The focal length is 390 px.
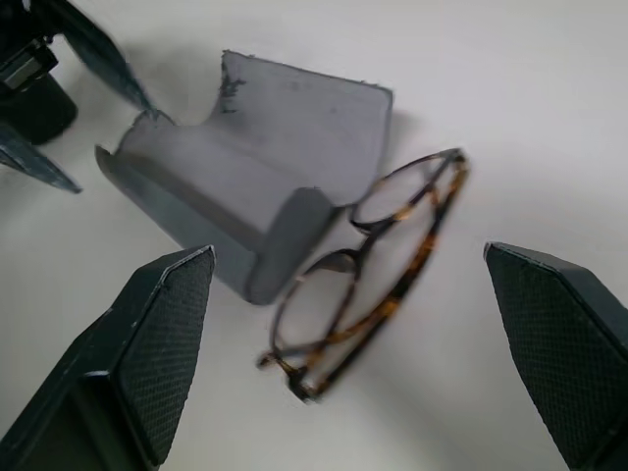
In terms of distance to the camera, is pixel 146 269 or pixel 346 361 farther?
pixel 346 361

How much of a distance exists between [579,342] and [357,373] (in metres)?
0.105

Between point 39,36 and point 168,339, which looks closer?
point 168,339

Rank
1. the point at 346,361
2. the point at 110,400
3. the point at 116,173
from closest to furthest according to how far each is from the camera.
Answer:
the point at 110,400 → the point at 346,361 → the point at 116,173

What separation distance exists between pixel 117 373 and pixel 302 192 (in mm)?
122

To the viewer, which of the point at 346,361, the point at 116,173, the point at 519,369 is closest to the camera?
the point at 519,369

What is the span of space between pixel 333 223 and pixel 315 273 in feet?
0.089

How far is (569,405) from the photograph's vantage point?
68mm

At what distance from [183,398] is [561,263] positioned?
0.081 metres

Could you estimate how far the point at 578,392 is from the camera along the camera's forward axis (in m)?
0.066

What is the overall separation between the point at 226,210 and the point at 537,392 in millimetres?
162

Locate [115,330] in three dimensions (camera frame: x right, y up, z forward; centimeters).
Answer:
(-3.1, -1.5, 6.1)

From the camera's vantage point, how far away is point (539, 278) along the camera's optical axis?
0.255 feet

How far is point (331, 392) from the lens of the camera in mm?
158

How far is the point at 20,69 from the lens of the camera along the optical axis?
18.7cm

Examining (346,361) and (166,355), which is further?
(346,361)

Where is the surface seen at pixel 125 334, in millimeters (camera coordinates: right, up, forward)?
(-29, -15, 60)

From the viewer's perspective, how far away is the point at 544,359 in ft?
0.247

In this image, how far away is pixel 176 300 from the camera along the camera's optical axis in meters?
0.075

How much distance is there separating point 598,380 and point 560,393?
0.011 m

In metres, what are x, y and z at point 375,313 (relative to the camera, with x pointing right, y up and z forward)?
(0.028, -0.034, 0.167)

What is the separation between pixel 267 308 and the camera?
18.9 centimetres

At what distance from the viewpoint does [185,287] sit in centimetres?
8.1
